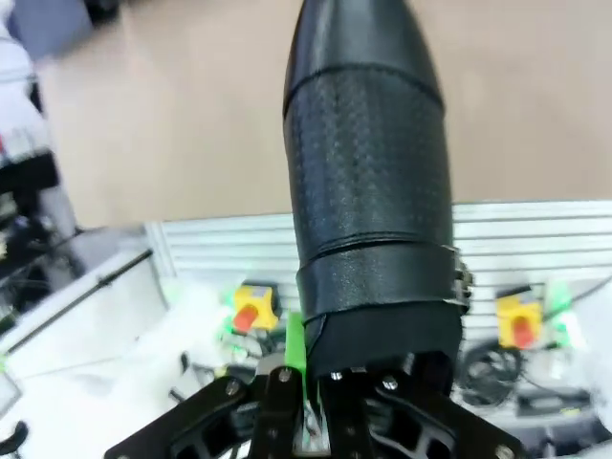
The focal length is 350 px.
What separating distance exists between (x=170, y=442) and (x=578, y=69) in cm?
44.4

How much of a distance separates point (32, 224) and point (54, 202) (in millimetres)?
338

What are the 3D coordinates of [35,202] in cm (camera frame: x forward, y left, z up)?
(222.6, 219.7, 27.3)

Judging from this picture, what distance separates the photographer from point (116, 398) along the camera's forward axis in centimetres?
46.7

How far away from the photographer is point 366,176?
0.374 ft

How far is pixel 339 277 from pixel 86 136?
61.5 cm

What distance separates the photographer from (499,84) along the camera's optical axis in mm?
302

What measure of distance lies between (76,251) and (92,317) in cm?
188.5

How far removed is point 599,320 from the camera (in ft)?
1.300

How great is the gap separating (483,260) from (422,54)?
19.15 inches

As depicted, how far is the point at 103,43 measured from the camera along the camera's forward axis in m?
0.438

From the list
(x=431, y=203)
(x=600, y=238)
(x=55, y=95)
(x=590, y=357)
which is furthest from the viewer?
(x=55, y=95)

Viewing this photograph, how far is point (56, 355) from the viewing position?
2.180 ft

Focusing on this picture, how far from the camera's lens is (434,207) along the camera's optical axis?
0.374 ft

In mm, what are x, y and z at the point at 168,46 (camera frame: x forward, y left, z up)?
(408, 189, 263)

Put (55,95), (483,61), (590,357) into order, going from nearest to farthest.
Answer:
(483,61), (590,357), (55,95)

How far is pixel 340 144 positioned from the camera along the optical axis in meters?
0.119

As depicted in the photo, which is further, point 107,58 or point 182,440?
point 107,58

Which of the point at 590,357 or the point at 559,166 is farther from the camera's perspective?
the point at 590,357

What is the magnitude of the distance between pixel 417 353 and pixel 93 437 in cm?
61.5

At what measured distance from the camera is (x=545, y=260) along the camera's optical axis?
48.0 centimetres

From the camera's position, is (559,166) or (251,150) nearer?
(559,166)

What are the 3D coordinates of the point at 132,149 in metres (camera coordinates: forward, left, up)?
(0.502, 0.278, 0.138)
